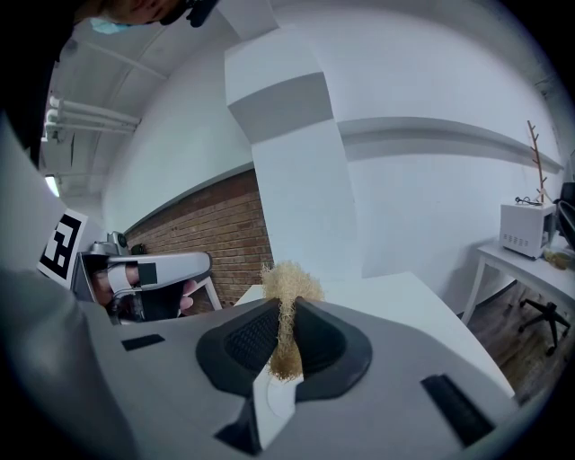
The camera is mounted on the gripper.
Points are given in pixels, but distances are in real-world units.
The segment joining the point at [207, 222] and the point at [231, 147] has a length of 586 millimeters.
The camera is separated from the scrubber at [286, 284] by 109 millimeters.
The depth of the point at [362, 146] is 596 millimeters.
